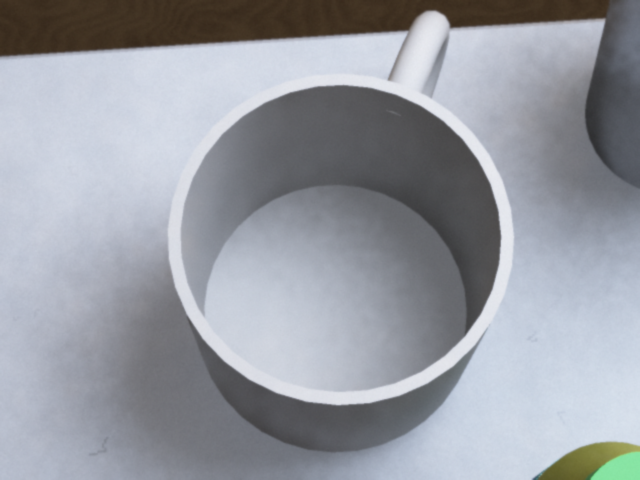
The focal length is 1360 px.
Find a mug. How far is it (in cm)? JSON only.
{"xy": [342, 251], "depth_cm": 40.9}
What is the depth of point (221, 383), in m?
0.370
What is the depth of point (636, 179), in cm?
41.3
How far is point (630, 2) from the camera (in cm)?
32.9
